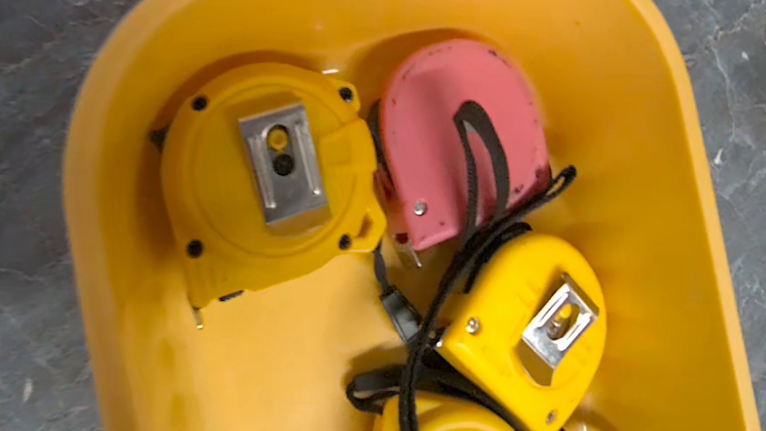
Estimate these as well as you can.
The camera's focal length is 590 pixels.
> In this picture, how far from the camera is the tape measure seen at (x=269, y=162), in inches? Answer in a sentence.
The tape measure seen at (x=269, y=162) lies at roughly 6.4 in from the camera.
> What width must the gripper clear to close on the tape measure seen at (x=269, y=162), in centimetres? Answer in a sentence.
The real-world width of the tape measure seen at (x=269, y=162) is close to 5.9 cm.
